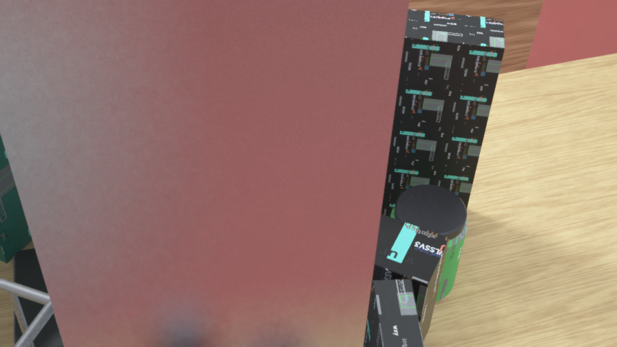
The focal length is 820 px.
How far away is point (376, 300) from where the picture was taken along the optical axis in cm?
74.5

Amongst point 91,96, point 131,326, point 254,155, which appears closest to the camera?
point 91,96

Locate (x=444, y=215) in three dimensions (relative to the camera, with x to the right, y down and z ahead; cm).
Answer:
(14.8, 4.5, 88.8)

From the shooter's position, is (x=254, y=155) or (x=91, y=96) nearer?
(x=91, y=96)

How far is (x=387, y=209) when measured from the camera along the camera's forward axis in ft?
3.329

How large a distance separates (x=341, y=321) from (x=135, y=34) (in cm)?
32.0

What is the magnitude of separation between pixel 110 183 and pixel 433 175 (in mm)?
546

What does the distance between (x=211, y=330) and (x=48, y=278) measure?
0.137 m

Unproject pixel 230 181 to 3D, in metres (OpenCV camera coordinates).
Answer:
(-0.049, 0.005, 0.516)

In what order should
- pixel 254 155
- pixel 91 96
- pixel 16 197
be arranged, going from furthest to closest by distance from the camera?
1. pixel 16 197
2. pixel 254 155
3. pixel 91 96

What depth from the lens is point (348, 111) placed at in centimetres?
50.3

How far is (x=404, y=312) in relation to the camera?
28.95 inches

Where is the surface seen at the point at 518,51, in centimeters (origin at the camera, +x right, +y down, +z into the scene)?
(41.4, -24.1, 160.6)

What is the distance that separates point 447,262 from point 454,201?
0.068 meters

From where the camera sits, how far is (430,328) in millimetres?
924

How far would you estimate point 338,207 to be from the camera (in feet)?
1.840

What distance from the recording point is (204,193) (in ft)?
1.694

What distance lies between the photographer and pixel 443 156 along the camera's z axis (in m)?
0.943

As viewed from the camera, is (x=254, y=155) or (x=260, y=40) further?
(x=254, y=155)

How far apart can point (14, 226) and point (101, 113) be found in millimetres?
565

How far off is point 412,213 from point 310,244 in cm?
32.8

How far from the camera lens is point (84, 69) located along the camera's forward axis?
43.1cm

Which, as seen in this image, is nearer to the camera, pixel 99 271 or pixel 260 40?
pixel 260 40
